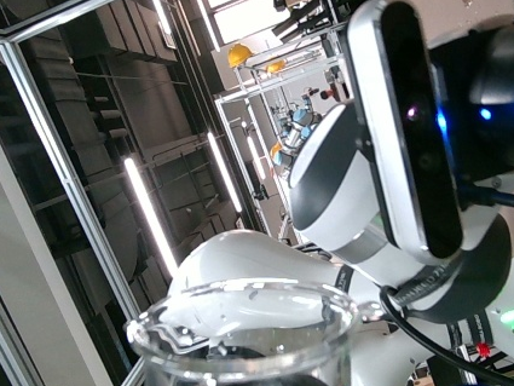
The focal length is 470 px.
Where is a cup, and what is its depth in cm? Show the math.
Position in the image: (247, 373)
Edge pixels: (145, 378), (350, 378)
Size in the image = 350 - 145 = 205 px
Actual size ~ 4.6 cm
Depth = focal length * actual size / size in the image = 470 * 4.6 / 205 = 10.5 cm
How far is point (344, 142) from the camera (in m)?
0.316
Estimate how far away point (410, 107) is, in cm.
22.5
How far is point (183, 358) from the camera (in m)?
0.099
